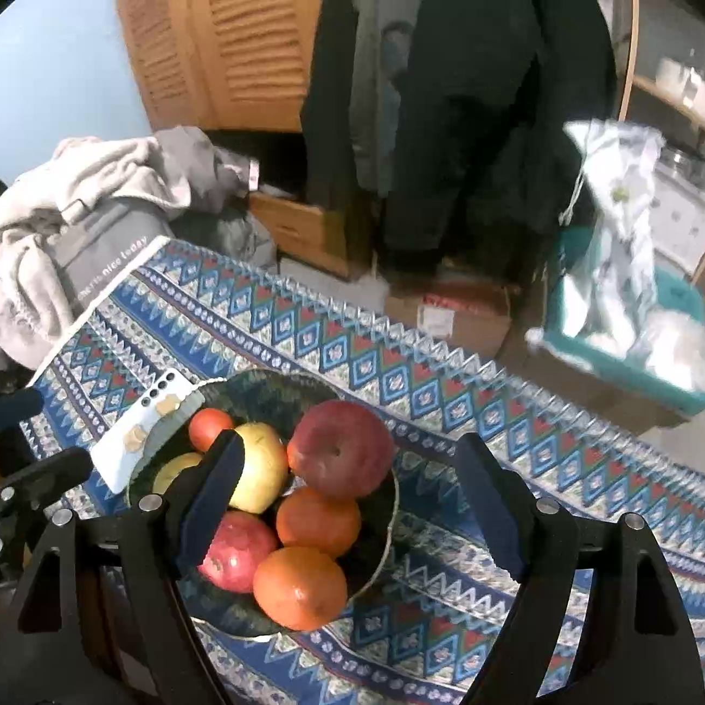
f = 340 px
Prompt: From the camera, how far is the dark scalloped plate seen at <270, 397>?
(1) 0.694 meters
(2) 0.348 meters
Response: (2) 0.348 meters

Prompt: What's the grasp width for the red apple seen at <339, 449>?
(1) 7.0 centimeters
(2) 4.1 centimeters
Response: (1) 7.0 centimeters

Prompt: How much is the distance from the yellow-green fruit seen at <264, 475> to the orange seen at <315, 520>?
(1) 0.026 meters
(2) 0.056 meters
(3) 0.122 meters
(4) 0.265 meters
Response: (2) 0.056 meters

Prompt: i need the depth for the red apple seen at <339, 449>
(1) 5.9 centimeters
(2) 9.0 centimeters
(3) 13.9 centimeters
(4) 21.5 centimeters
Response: (4) 21.5 centimeters

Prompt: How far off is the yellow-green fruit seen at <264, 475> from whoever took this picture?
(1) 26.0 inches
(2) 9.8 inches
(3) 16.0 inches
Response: (2) 9.8 inches

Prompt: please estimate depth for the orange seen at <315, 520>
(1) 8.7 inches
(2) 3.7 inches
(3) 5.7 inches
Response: (1) 8.7 inches

